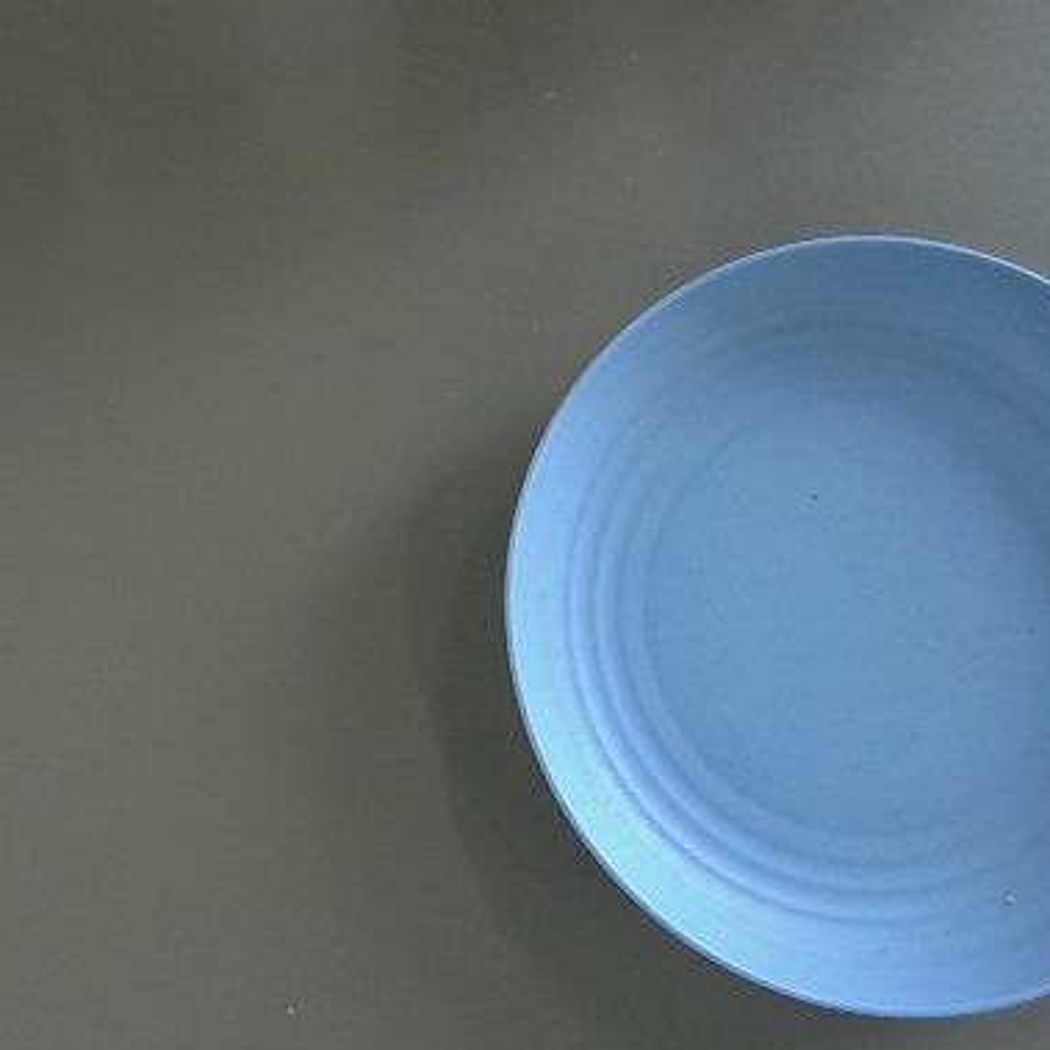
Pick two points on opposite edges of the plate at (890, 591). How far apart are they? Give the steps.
Real size ≈ 22.5 cm
Opposite edges: (892, 239), (892, 1012)
Size in pixels = 1012 - 239 = 773 px
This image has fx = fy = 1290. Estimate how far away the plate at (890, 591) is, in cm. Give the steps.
Depth = focal length * real size / size in pixels = 1290 * 22.5 / 773 = 37.5 cm
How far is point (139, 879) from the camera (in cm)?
38.4
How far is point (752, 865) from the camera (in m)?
0.382
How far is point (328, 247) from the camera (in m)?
0.422
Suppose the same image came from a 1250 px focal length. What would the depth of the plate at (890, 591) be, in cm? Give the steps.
Depth = focal length * real size / size in pixels = 1250 * 22.5 / 773 = 36.4 cm
